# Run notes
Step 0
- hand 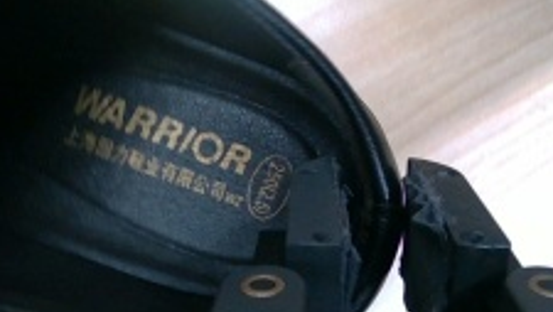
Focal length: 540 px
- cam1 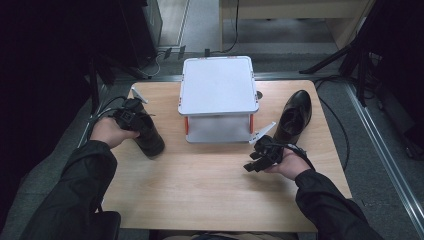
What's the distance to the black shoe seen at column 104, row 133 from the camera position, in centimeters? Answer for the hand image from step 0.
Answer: 18.4 centimeters
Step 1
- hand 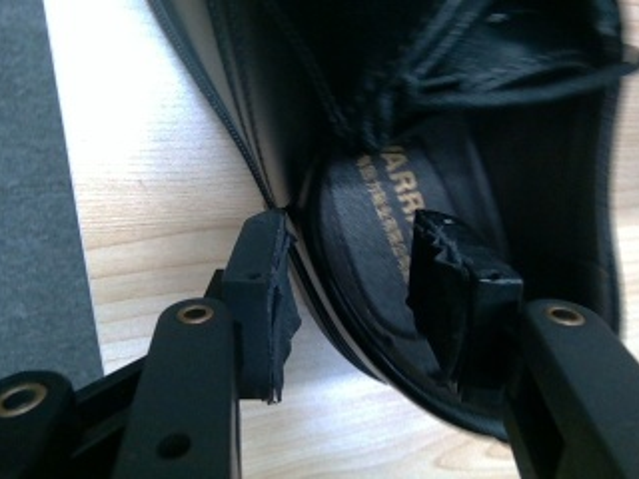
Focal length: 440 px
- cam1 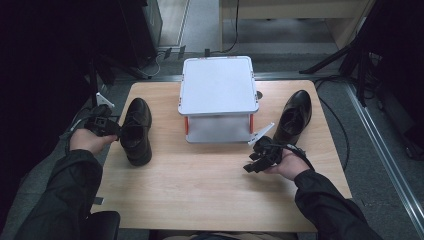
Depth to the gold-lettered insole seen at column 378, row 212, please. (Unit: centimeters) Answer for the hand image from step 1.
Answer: 14.4 centimeters
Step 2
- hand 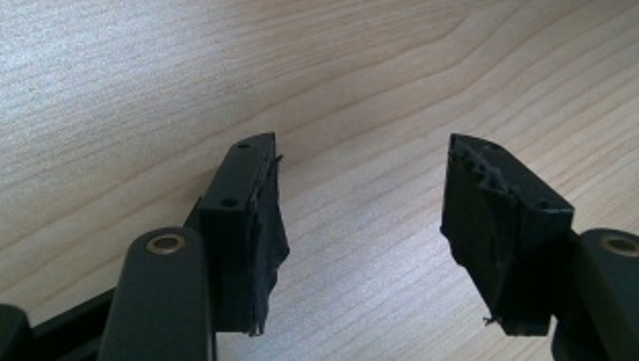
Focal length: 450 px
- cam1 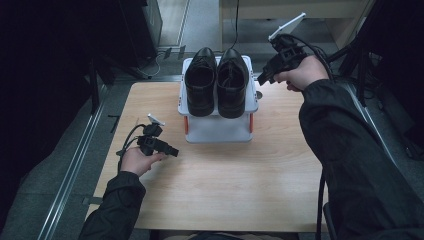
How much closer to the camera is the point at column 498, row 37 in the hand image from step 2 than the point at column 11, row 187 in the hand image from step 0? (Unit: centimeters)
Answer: 3.2 centimeters
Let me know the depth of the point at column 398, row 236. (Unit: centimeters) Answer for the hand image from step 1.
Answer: 14.5 centimeters
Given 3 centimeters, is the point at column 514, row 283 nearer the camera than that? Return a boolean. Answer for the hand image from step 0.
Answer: false
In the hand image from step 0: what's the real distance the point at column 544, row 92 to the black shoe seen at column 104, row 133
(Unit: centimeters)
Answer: 17.2 centimeters
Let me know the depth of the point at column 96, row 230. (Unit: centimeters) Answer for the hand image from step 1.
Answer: 16.7 centimeters
